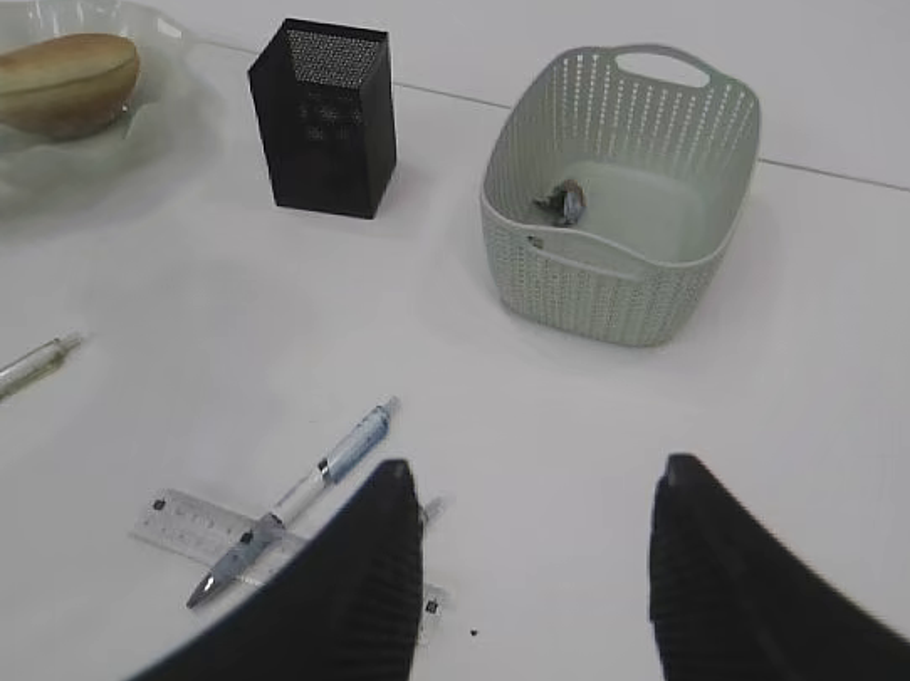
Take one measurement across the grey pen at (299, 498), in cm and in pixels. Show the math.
Real size ≈ 15.0 cm
Edges: (187, 607), (399, 403)
Apparent size = √((399 - 187)² + (607 - 403)²) = 294 px
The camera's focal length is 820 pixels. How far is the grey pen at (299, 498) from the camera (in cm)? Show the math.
Distance from the camera = focal length · real size / apparent size = 820 · 15.0 / 294 = 41.8 cm
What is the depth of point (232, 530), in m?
0.416
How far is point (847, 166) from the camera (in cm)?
66.7
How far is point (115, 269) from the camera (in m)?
0.543
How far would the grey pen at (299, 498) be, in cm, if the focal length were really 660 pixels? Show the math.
Distance from the camera = focal length · real size / apparent size = 660 · 15.0 / 294 = 33.7 cm
